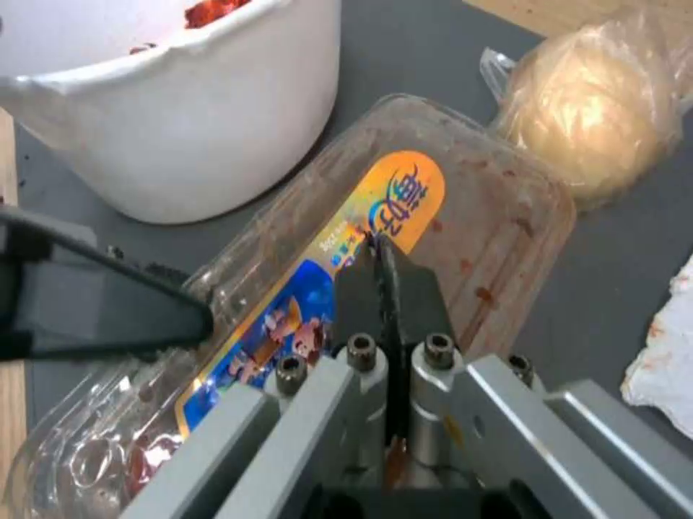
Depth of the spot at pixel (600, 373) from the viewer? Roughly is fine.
Approx. 14cm.

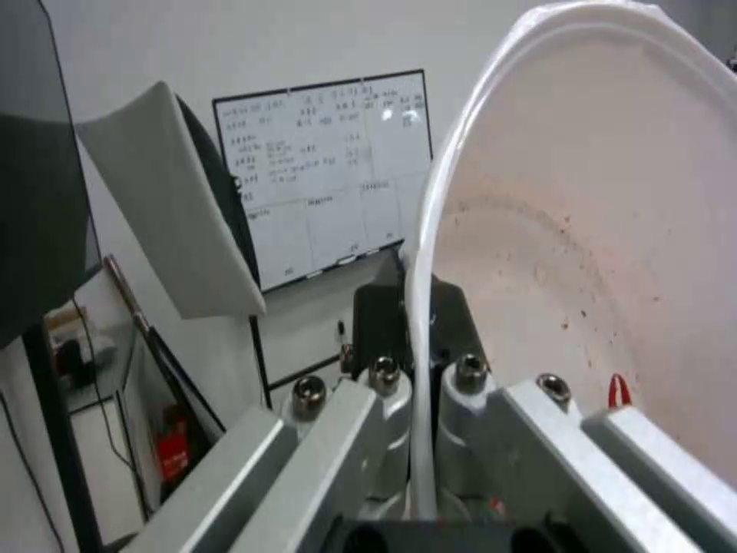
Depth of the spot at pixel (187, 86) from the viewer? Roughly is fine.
Approx. 232cm.

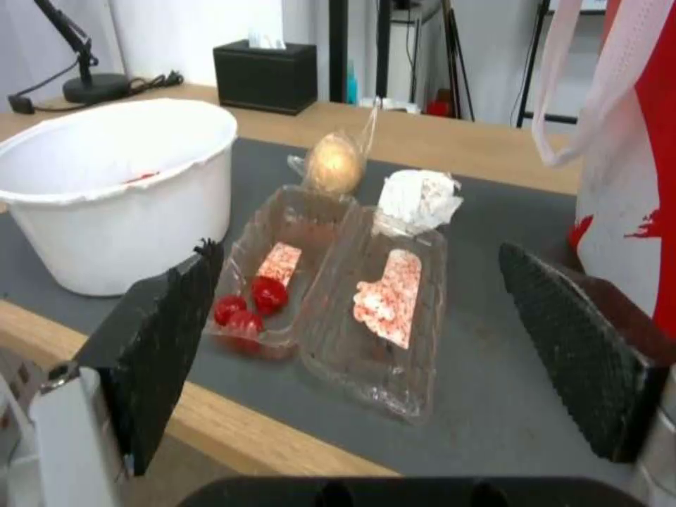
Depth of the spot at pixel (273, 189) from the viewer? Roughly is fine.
Approx. 51cm.

